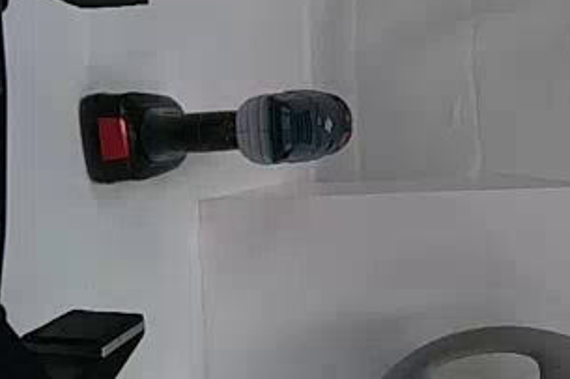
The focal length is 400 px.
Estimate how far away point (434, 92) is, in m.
0.975
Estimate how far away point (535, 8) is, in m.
0.952
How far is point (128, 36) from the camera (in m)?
0.330
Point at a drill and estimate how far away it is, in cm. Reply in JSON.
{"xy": [290, 127], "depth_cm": 23.4}
